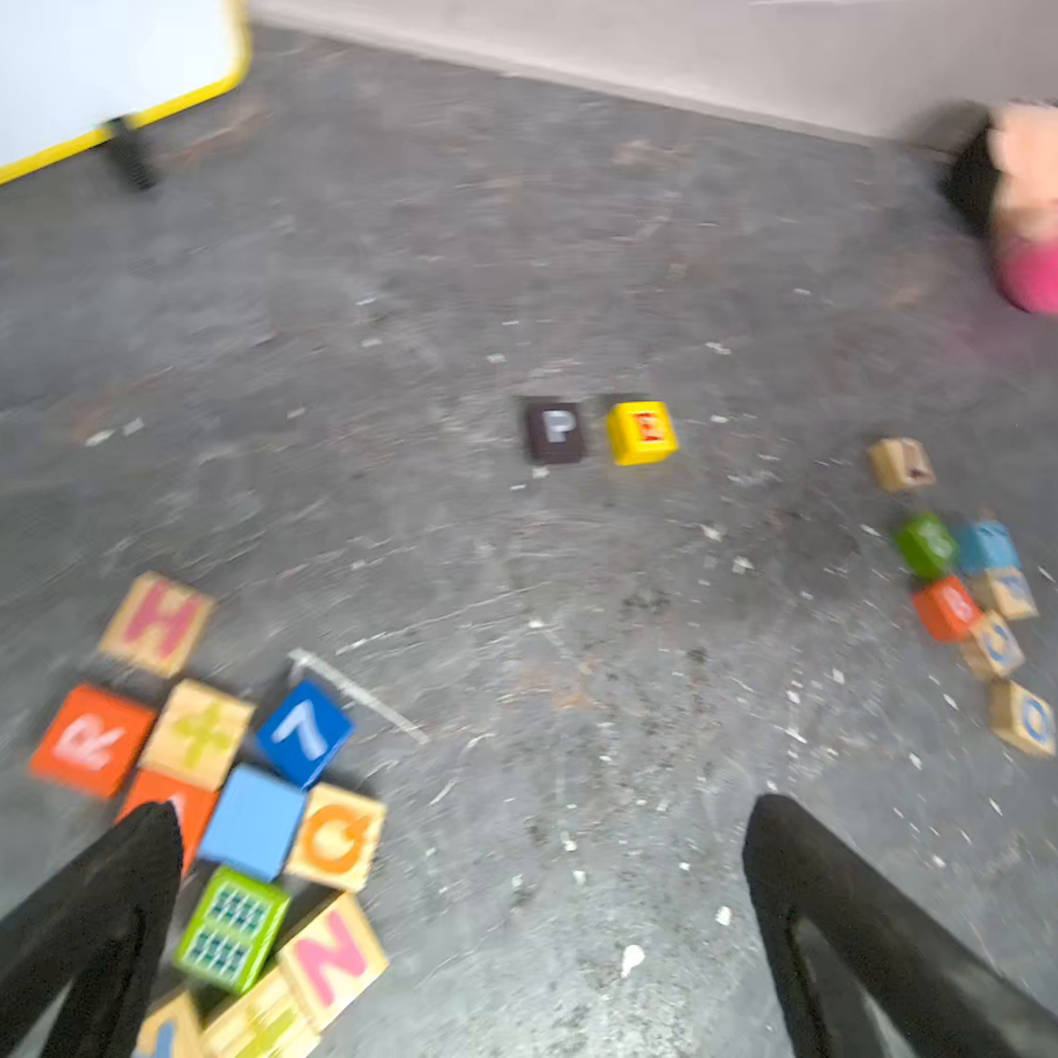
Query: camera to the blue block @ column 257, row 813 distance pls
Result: Around 0.224 meters
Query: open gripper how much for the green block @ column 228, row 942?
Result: Around 0.030 meters
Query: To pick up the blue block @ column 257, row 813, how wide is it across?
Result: Around 0.031 meters
